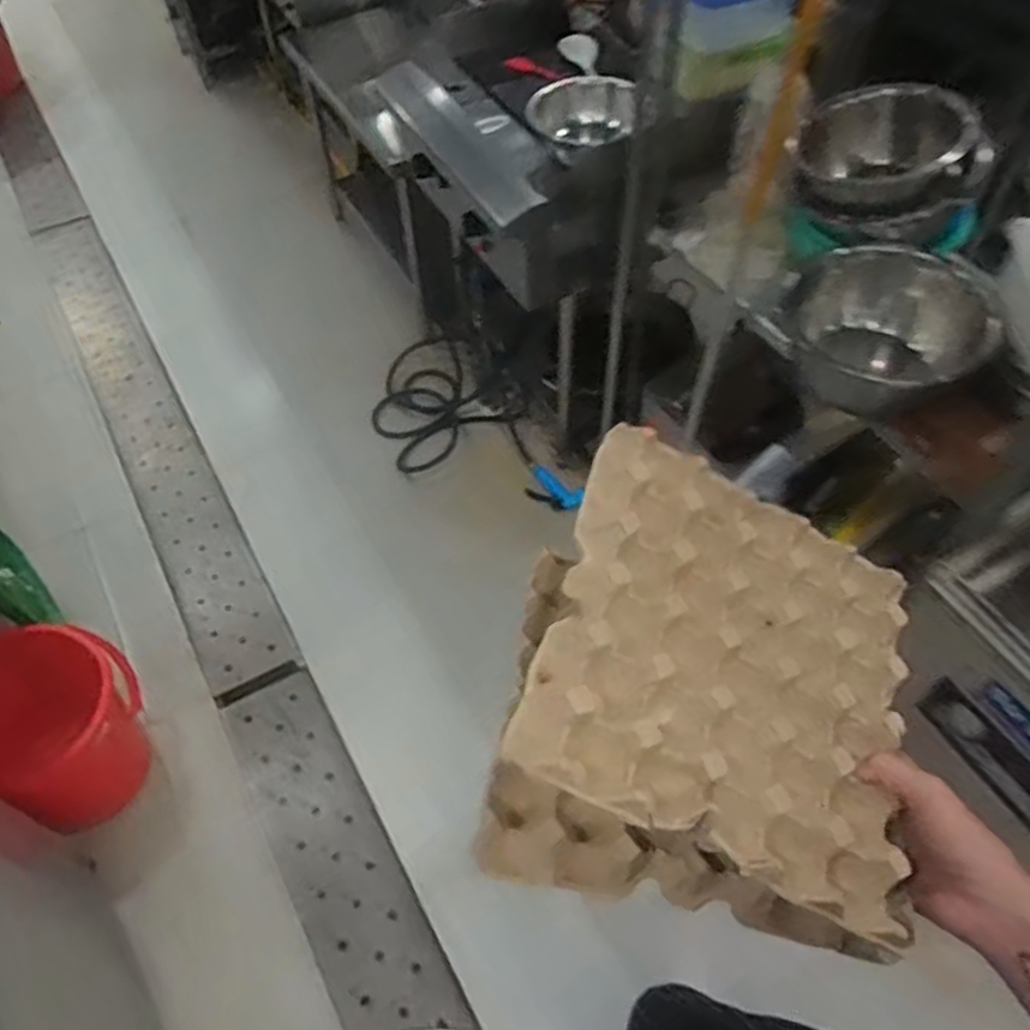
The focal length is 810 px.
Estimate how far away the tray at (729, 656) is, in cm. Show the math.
Edges: (504, 740), (908, 939)
Actual span ~ 31.9 cm
Apparent span = sqrt((908 - 504)**2 + (939 - 740)**2) = 450 px
Distance from the camera = focal length * actual span / apparent span = 810 * 31.9 / 450 = 57.4 cm
